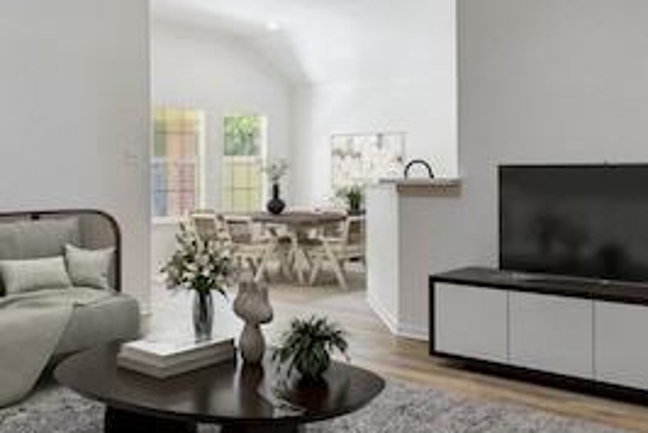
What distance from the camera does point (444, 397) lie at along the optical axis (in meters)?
3.86

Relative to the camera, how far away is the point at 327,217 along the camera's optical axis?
7.80m

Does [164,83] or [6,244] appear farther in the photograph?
[164,83]

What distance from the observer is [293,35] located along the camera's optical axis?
29.9 feet

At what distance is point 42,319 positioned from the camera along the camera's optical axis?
3.87m

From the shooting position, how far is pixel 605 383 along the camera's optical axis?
3.89 m

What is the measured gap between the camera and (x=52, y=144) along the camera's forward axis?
548 cm

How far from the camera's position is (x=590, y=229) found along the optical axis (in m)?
4.06

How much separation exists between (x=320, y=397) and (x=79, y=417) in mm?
1476

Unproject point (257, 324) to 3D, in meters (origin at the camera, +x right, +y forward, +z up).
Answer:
(-0.27, 3.01, -0.43)

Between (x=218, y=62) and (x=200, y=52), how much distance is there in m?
0.30

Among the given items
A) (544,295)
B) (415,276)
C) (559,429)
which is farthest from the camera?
(415,276)

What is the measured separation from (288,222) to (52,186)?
272 cm

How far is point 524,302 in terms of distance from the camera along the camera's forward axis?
13.6 ft

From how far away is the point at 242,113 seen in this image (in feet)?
32.3

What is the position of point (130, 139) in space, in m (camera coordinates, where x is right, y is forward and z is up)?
(-1.58, 6.01, 0.63)

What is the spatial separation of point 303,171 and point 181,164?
202 centimetres

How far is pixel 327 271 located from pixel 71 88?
12.4ft

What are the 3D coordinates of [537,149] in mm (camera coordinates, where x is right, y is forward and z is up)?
(1318, 4631, 424)

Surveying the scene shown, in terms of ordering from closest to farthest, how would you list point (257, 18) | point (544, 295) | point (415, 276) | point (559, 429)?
point (559, 429) < point (544, 295) < point (415, 276) < point (257, 18)

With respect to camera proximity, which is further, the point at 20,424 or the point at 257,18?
the point at 257,18

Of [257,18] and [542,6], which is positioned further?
[257,18]

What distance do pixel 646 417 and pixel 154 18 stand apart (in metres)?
6.77
